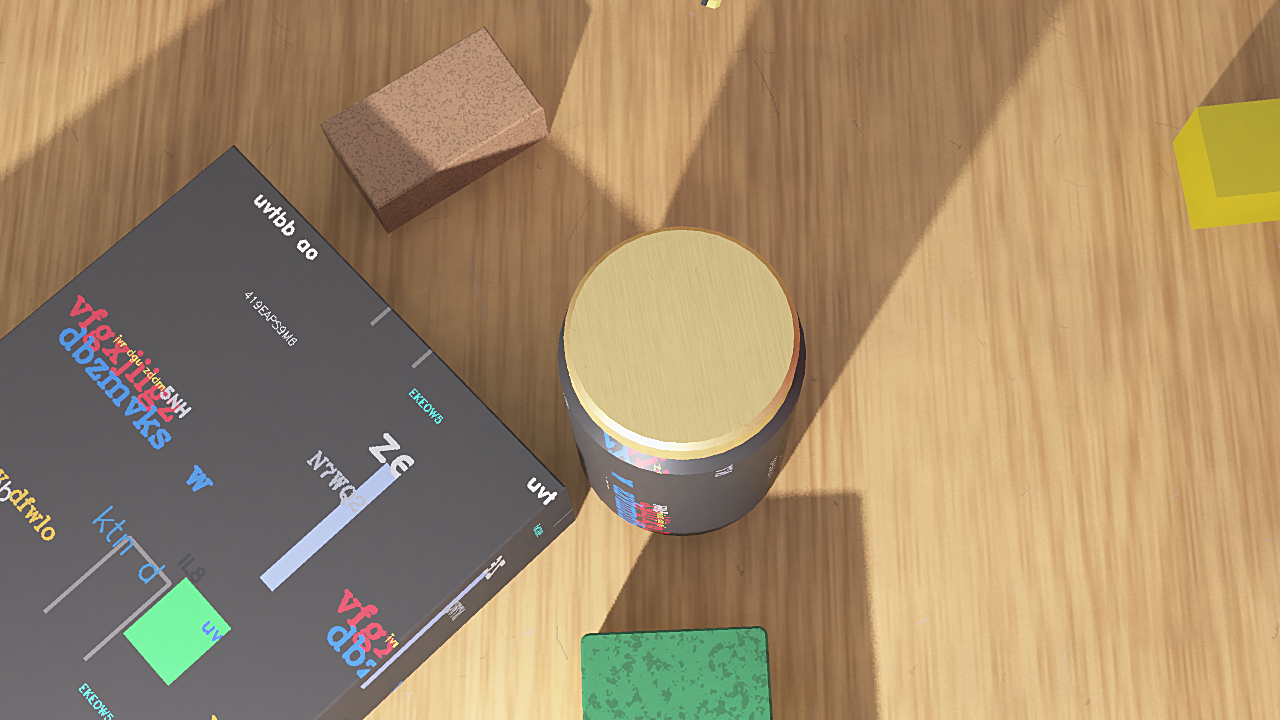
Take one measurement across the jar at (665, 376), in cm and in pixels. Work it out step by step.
Physical size ≈ 7.8 cm
Endpoints: (558, 349), (795, 409)
Apparent size = √((795 - 558)² + (409 - 349)²) = 244 px
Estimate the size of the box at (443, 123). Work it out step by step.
Physical size ≈ 7.8 cm
Endpoints: (352, 180), (520, 77)
Apparent size = √((520 - 352)² + (180 - 77)²) = 197 px
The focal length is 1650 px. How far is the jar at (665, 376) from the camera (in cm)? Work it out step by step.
Distance from the camera = focal length · physical size / apparent size = 1650 · 7.8 / 244 = 52.7 cm
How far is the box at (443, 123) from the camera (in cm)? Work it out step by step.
Distance from the camera = focal length · physical size / apparent size = 1650 · 7.8 / 197 = 65.3 cm
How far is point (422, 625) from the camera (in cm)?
56.4
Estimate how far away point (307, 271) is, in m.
0.597
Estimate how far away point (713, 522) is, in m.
0.601
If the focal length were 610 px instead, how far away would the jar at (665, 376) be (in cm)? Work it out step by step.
Distance from the camera = focal length · physical size / apparent size = 610 · 7.8 / 244 = 19.5 cm
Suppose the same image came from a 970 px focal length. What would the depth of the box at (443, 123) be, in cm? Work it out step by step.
Distance from the camera = focal length · physical size / apparent size = 970 · 7.8 / 197 = 38.4 cm
